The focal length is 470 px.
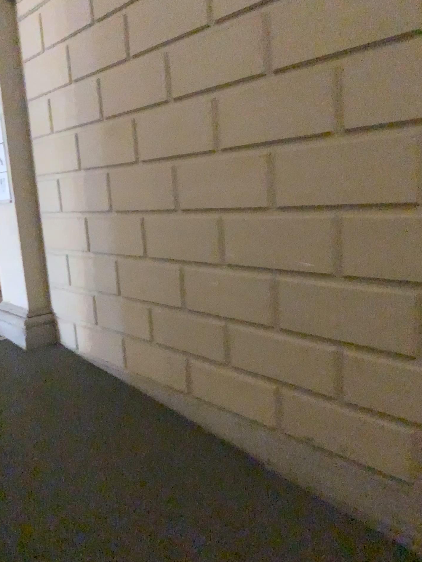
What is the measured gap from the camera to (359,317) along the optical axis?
1.90 meters

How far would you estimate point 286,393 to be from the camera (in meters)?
2.27

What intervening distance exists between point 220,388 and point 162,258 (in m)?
0.83

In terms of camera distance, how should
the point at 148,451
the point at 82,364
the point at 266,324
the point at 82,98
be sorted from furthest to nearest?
1. the point at 82,364
2. the point at 82,98
3. the point at 148,451
4. the point at 266,324

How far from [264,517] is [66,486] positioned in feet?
3.03

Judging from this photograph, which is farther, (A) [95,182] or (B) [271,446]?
(A) [95,182]

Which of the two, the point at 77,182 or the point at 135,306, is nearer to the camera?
the point at 135,306

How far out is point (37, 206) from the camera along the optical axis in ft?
12.5

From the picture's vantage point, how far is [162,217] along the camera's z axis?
272 cm

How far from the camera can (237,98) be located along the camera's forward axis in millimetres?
2170

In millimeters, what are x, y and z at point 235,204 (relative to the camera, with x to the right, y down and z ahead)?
(120, -372, 2293)

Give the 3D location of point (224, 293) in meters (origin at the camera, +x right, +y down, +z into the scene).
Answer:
(0.07, 0.06, 2.46)

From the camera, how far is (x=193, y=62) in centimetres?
233

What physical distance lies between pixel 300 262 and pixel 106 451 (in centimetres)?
142

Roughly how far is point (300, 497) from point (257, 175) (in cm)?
149

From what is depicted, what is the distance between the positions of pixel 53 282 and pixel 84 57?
5.78 ft

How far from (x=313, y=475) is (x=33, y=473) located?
4.42 ft

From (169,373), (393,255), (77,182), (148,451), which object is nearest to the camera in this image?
(393,255)

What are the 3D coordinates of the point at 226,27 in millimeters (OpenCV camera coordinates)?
(72, -1159, 2138)

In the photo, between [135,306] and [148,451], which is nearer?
[148,451]

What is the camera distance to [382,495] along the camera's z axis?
6.45ft

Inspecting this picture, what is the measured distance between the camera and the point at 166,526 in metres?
2.00

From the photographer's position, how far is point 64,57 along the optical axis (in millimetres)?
3210
